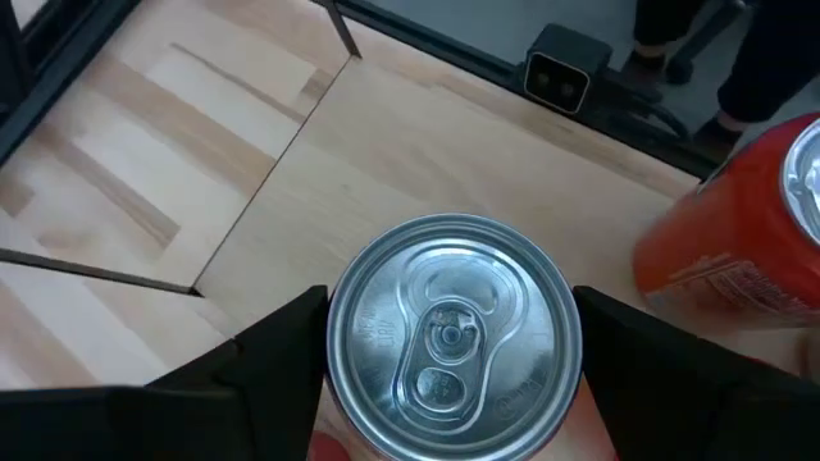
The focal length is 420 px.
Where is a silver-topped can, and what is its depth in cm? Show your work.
Position in the image: (454, 324)
Opposite edges: (328, 336), (581, 336)
Size in the image = 581 - 328 = 253 px
Physical size: about 5.5 cm
Depth = focal length * physical size / size in the image = 420 * 5.5 / 253 = 9.1 cm
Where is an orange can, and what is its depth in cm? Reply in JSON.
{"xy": [727, 255], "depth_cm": 13.6}
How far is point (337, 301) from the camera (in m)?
0.092
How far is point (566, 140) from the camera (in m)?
0.298
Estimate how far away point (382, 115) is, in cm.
29.9
